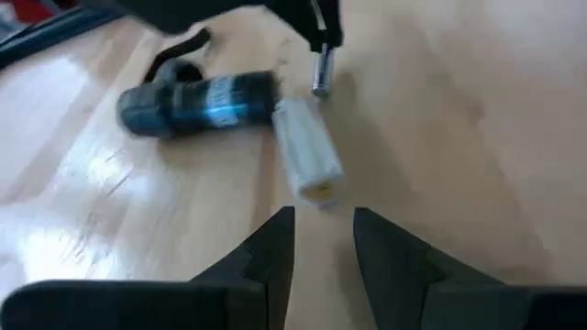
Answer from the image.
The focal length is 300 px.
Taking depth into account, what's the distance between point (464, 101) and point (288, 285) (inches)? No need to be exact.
Looks like 4 in.
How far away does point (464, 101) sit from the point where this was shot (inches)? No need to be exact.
5 in from the camera.
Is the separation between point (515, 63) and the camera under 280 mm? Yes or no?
yes
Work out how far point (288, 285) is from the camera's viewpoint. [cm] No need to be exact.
It's about 9 cm away.
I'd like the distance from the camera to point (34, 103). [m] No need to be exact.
It's 0.33 m away.
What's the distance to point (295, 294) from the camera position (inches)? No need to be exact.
Estimated at 4 in.
